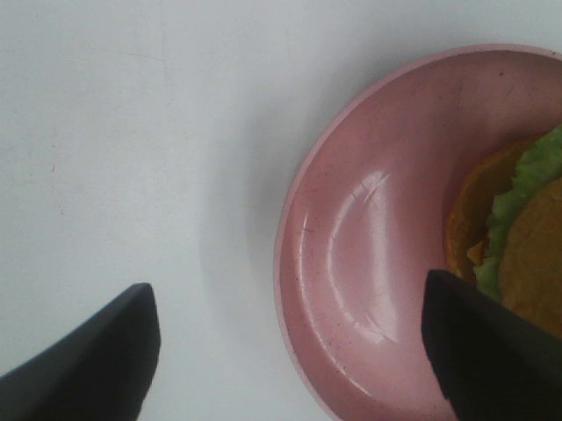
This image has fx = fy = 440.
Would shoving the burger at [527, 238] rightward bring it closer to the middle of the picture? no
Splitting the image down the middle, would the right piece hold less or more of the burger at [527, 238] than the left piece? more
